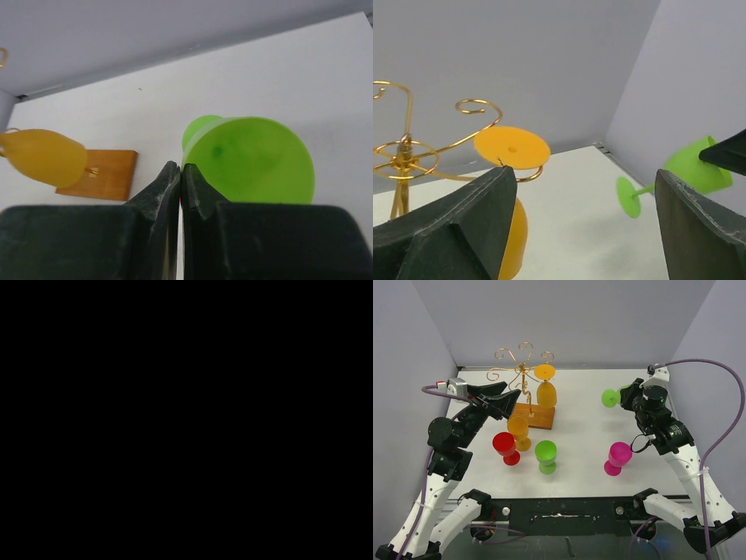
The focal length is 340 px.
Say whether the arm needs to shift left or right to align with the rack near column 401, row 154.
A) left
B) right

A) left

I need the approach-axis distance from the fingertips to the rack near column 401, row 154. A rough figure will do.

4 in

